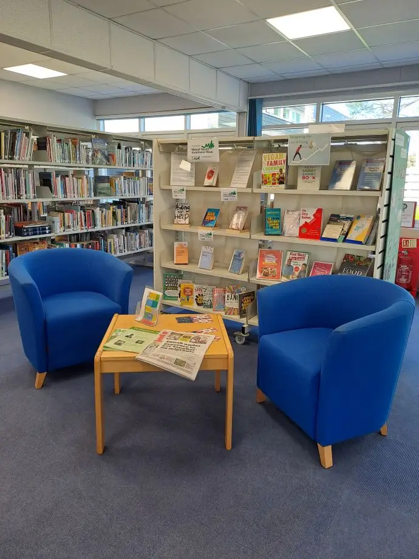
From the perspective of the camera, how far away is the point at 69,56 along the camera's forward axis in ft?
13.1

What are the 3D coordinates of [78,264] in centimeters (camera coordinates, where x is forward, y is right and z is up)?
(342, -107, 13)

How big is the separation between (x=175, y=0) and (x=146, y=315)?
10.0 feet

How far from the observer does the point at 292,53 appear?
5.42 meters

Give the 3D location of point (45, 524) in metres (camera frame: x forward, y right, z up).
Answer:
(1.76, -0.68, -1.02)

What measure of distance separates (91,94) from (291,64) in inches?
184

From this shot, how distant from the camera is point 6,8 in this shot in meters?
3.39

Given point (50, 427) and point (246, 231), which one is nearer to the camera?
point (50, 427)

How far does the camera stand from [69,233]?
17.1 feet

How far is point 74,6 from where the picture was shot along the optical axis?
3957 mm

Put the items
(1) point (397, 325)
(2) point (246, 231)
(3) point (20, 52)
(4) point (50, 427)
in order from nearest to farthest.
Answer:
1. (1) point (397, 325)
2. (4) point (50, 427)
3. (2) point (246, 231)
4. (3) point (20, 52)

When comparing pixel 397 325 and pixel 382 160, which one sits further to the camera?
pixel 382 160

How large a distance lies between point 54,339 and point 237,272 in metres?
1.62

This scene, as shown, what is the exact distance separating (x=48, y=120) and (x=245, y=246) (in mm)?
6740

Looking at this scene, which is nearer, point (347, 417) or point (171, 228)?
point (347, 417)

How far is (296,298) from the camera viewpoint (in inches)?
104

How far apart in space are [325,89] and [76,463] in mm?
6380

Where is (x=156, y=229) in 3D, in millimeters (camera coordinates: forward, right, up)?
(4047, -504, 475)

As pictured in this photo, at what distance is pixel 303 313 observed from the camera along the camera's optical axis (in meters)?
2.67

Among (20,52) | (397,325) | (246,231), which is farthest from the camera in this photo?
(20,52)

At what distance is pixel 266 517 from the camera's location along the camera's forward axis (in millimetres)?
1811

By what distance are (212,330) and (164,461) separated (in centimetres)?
78

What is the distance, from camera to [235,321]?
3689 mm
